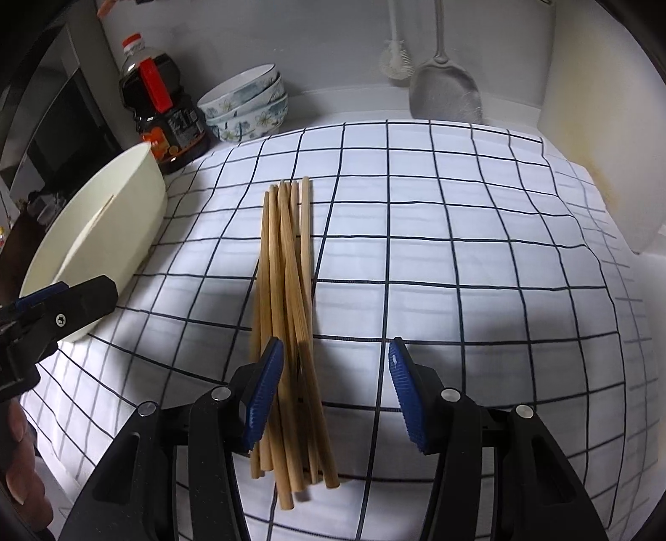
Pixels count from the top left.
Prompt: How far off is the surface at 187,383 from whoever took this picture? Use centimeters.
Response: around 14.1 centimetres

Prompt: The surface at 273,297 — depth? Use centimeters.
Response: around 16.1 centimetres

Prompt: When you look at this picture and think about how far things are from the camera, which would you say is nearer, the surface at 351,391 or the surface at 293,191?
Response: the surface at 351,391

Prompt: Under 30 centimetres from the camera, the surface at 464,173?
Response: yes

